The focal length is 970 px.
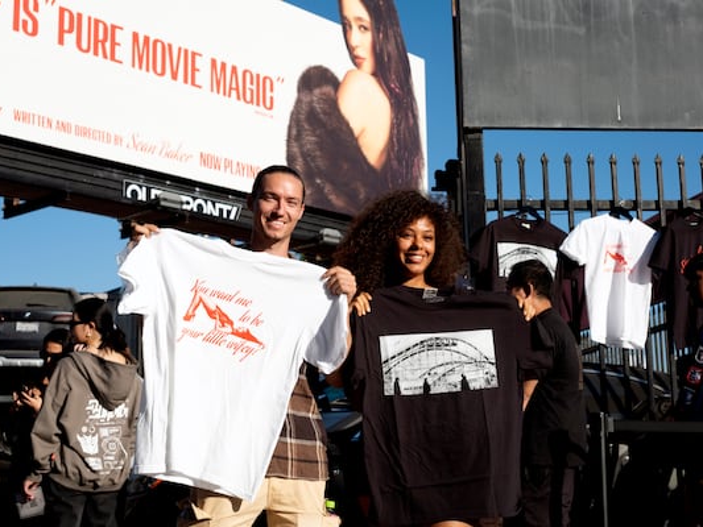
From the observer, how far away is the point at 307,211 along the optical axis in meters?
17.2

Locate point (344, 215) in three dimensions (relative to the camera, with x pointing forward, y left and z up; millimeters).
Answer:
(17968, 122, 893)

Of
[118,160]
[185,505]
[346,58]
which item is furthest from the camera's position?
[346,58]

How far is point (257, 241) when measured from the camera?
12.2 feet

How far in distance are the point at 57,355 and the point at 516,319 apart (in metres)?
4.50

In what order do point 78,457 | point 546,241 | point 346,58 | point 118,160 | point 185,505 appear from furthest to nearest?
point 346,58
point 118,160
point 546,241
point 78,457
point 185,505

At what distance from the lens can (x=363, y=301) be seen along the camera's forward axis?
3.71 metres

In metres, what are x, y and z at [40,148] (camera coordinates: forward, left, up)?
(12.55, 4.05, 1.50)

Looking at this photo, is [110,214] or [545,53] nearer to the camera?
[545,53]

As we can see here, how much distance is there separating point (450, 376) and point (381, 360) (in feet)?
0.87

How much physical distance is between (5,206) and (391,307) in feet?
35.9

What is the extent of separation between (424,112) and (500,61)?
1228 centimetres

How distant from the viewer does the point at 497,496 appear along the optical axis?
3.62m

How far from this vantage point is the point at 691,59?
877 centimetres

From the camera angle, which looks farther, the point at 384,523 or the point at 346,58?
the point at 346,58

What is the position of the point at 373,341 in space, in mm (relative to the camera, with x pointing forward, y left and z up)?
(3687, -85, -299)

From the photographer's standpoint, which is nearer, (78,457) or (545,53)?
(78,457)

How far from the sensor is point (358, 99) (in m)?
18.5

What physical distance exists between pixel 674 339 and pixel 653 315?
2.92m

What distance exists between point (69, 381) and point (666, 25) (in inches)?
246

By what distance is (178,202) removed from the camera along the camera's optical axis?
1405 cm

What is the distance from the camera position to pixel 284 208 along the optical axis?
3562 millimetres

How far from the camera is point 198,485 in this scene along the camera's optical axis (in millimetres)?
3360
